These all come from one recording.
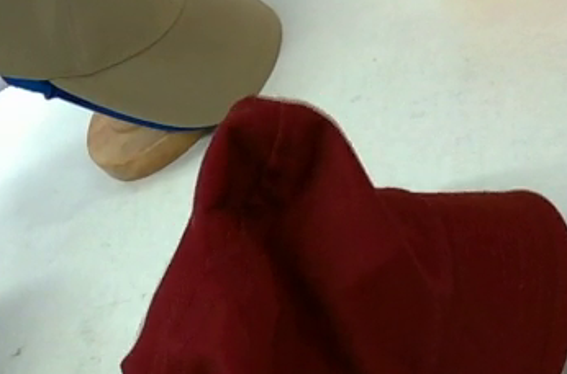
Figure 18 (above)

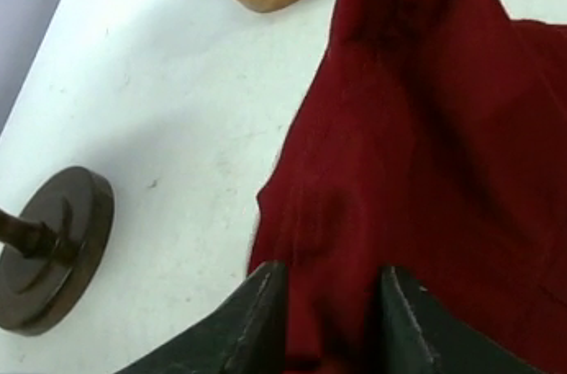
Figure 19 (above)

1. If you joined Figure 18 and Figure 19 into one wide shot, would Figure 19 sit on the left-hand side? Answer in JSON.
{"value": "yes"}
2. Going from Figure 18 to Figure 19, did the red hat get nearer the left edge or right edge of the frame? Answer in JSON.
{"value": "right edge"}
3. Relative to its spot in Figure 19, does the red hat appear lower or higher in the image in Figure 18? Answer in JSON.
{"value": "lower"}
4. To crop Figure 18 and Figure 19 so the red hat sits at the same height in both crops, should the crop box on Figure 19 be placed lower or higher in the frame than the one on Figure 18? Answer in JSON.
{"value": "higher"}
